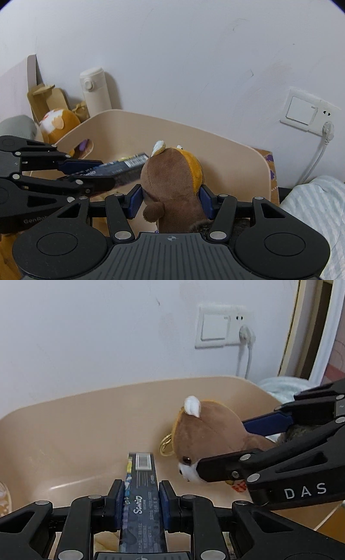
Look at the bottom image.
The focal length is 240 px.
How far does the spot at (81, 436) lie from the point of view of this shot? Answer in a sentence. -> I'd estimate 25.1 cm.
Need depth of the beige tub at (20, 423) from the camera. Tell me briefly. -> About 20.2 cm from the camera.
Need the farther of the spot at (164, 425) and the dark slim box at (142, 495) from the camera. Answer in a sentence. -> The farther one is the spot at (164, 425).
